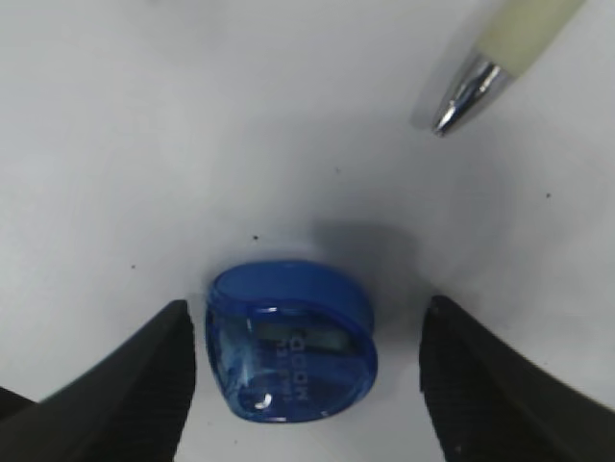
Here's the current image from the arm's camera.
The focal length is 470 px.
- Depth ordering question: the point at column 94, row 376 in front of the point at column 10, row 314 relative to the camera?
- Yes.
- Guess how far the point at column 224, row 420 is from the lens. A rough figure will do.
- 141mm.
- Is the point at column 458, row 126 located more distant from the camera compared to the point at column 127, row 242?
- No.
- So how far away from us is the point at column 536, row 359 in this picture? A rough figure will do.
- 123mm.
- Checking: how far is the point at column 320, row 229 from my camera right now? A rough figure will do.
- 112mm.
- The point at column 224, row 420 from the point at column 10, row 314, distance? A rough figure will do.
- 67mm.
